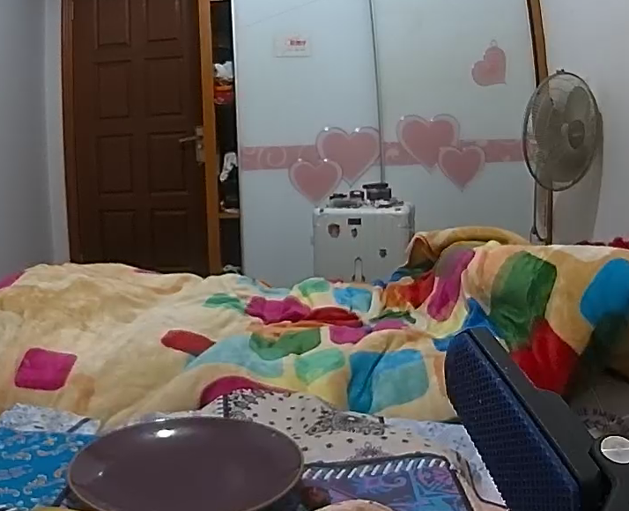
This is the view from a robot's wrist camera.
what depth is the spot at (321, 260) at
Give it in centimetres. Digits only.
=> 201.7
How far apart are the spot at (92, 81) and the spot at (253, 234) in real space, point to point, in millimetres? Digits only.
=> 1362
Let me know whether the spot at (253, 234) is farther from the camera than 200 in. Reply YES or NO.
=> NO
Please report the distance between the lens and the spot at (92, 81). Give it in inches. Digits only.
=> 108.3
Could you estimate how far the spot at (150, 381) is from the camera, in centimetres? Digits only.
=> 74.1
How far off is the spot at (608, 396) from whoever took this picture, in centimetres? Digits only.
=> 73.1
